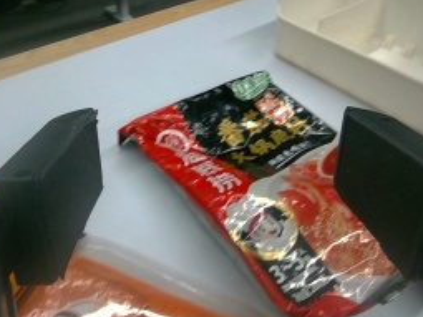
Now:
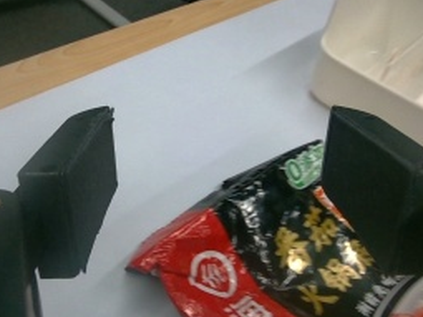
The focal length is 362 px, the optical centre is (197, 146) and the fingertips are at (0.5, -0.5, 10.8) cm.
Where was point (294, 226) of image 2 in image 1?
[235, 119]
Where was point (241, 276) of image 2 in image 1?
[193, 146]
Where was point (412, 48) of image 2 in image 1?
[345, 9]
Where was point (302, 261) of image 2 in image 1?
[237, 139]
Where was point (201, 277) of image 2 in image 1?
[165, 142]
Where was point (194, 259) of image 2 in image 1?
[160, 133]
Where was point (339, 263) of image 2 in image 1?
[264, 141]
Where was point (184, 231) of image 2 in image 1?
[154, 114]
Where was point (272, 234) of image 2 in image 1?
[217, 123]
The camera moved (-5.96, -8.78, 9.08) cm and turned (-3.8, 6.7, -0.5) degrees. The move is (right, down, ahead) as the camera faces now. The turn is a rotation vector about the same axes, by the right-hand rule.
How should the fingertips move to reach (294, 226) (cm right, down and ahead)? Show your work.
Match in image 1: (235, 119)
Lens distortion: small
Corrected for the turn = (235, 119) rotated by (3.8, -6.7, 0.5) degrees = (193, 95)
Parallax in y = 95 - 226 = -131 px
Pixels from centre = 95 - 146 = -51 px
Depth = (focal length * move down - pixels from centre * move ahead) / parallax = (362 * (-8.78) - (-51) * 9.08) / (-131) = (-3178.36 - (-463.08)) / (-131) = -2715.28 / (-131) = 20.7 cm
Right of the camera = (x - centre x) * depth / focal length = (294 - 197) * 20.7 / 362 = 5.5 cm
Down from the camera = (y - centre y) * depth / focal length = (226 - 146) * 20.7 / 362 = 4.6 cm
From the fingertips = (right, down, depth) - fingertips = (5.5, 4.6, 20.7) - (0.5, -0.5, 10.8) = (5.0, 5.1, 9.9) cm
Between the fingers? no
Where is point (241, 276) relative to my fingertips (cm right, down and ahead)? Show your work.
Match in image 1: (193, 146)
Lens distortion: small
Corrected for the turn = (193, 146) rotated by (3.8, -6.7, 0.5) degrees = (150, 122)
Parallax in y = 122 - 276 = -154 px
Pixels from centre = 122 - 146 = -24 px
Depth = (focal length * move down - pixels from centre * move ahead) / parallax = (362 * (-8.78) - (-24) * 9.08) / (-154) = (-3178.36 - (-217.92)) / (-154) = -2960.44 / (-154) = 19.2 cm
Right of the camera = (x - centre x) * depth / focal length = (241 - 197) * 19.2 / 362 = 2.3 cm
Down from the camera = (y - centre y) * depth / focal length = (276 - 146) * 19.2 / 362 = 6.9 cm
From the fingertips = (right, down, depth) - fingertips = (2.3, 6.9, 19.2) - (0.5, -0.5, 10.8) = (1.8, 7.4, 8.4) cm
Between the fingers? no
